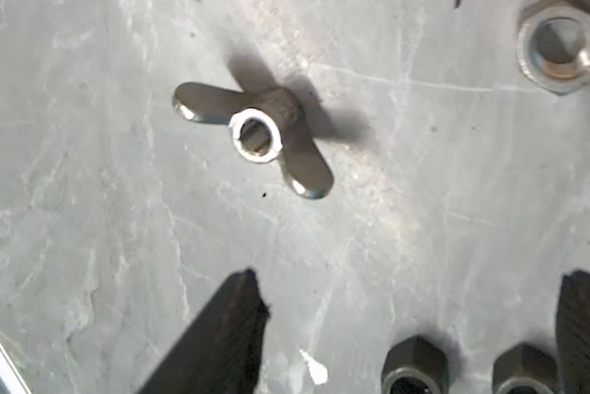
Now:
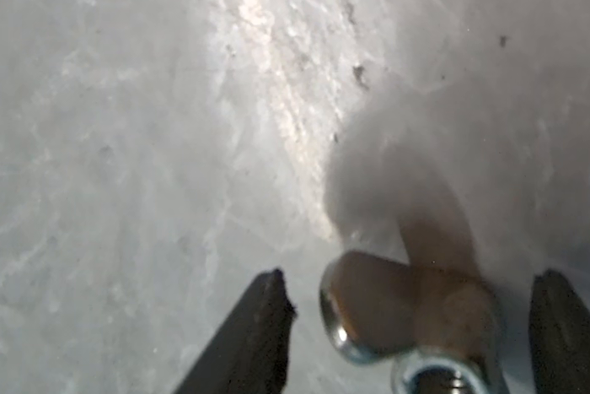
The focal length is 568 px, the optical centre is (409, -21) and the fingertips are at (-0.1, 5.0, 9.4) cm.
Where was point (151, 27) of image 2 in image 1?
[91, 4]
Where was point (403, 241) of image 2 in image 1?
[235, 80]
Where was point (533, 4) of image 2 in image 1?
out of view
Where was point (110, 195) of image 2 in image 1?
[90, 112]
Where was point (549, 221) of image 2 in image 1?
[303, 42]
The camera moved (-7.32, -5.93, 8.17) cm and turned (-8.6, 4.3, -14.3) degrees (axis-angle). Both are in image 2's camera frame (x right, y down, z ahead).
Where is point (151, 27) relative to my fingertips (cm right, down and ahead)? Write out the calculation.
Same point in image 1: (91, 4)
Lens distortion: small
Without the rotation = (91, 4) rotated by (8.6, -4.3, 14.3) degrees = (42, -172)
Shift in y = -172 - 27 = -199 px
Pixels from centre = -172 - (-21) = -151 px
Depth = (focal length * move down - pixels from centre * move ahead) / shift = (568 * (-5.93) - (-151) * 8.17) / (-199) = (-3368.24 - (-1233.67)) / (-199) = -2134.57 / (-199) = 10.7 cm
Right of the camera = (x - centre x) * depth / focal length = (151 - 409) * 10.7 / 568 = -4.9 cm
Down from the camera = (y - centre y) * depth / focal length = (27 - (-21)) * 10.7 / 568 = 0.9 cm
From the fingertips = (right, down, depth) - fingertips = (-4.9, 0.9, 10.7) - (-0.1, 5.0, 9.4) = (-4.8, -4.1, 1.3) cm
Between the fingers? no
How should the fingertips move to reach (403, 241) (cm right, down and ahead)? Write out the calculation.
Same point in image 1: (235, 80)
Lens distortion: small
Without the rotation = (235, 80) rotated by (8.6, -4.3, 14.3) degrees = (180, -56)
Shift in y = -56 - 241 = -297 px
Pixels from centre = -56 - (-21) = -35 px
Depth = (focal length * move down - pixels from centre * move ahead) / shift = (568 * (-5.93) - (-35) * 8.17) / (-297) = (-3368.24 - (-285.95)) / (-297) = -3082.29 / (-297) = 10.4 cm
Right of the camera ≈ -0.1 cm
Down from the camera ≈ 4.5 cm
From the fingertips = (right, down, depth) - fingertips = (-0.1, 4.5, 10.4) - (-0.1, 5.0, 9.4) = (0.0, -0.5, 1.0) cm
Between the fingers? maybe
